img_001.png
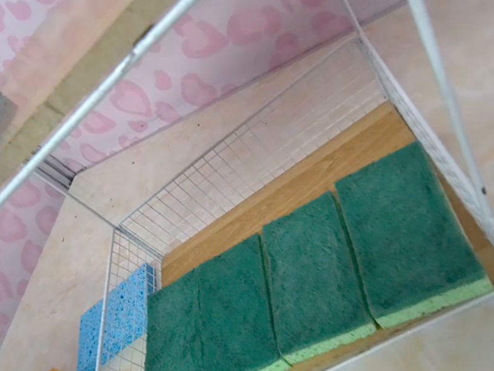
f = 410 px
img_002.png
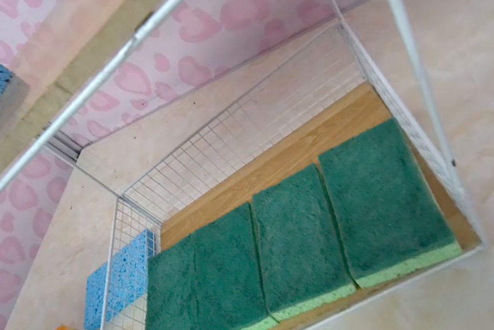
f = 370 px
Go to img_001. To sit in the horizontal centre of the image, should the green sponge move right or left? left
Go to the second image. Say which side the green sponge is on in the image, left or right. right
